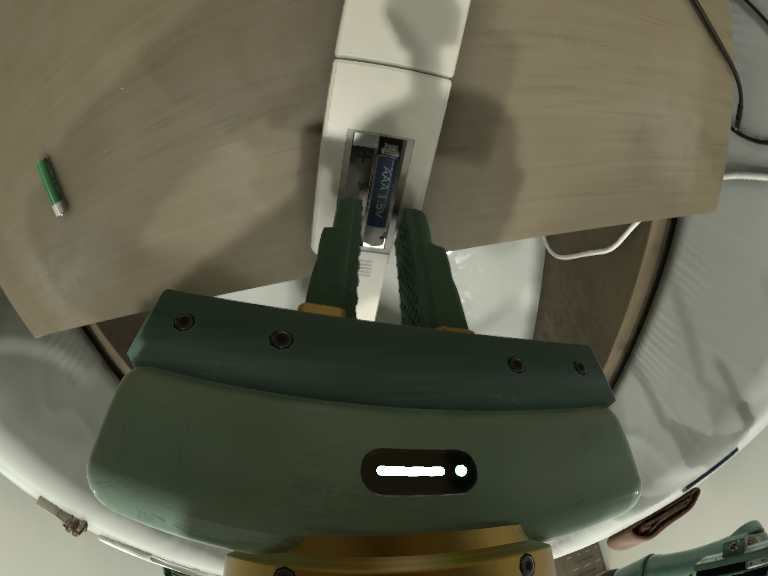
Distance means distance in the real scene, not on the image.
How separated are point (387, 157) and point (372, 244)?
0.042m

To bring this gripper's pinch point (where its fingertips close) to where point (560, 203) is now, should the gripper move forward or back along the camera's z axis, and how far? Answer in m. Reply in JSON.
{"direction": "forward", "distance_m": 0.026}

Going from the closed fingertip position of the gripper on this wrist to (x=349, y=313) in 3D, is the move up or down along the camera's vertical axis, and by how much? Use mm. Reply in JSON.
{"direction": "down", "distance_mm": 38}

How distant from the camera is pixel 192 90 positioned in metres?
0.125

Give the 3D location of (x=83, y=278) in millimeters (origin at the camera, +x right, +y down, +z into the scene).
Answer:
(-241, -8, 182)

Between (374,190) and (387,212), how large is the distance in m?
0.012

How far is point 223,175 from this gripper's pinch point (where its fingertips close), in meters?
0.091

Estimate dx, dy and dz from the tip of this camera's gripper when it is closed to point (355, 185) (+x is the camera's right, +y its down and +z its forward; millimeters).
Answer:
(-12, -21, 9)

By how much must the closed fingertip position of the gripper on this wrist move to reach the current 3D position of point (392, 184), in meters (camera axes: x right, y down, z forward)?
(0.006, -0.017, -0.002)

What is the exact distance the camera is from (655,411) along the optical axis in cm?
37.9

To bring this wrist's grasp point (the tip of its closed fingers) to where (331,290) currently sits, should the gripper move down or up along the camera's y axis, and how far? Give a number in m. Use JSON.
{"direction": "down", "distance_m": 0.032}

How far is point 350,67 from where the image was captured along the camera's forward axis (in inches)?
4.46

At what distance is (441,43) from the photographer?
0.108 m

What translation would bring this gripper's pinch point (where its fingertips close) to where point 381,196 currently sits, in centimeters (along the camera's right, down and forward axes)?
(0.1, -1.1, -0.3)

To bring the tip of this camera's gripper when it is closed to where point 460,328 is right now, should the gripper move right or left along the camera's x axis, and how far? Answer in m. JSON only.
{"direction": "right", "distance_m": 0.024}

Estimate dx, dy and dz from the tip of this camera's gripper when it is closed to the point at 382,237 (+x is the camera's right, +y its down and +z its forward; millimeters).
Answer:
(1, 7, 6)

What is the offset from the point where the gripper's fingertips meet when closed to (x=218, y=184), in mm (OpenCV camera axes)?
(-89, -26, 8)

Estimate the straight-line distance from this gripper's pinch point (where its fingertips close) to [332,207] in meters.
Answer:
0.024

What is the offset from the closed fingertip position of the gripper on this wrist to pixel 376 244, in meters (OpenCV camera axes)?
(-0.001, 0.010, 0.005)
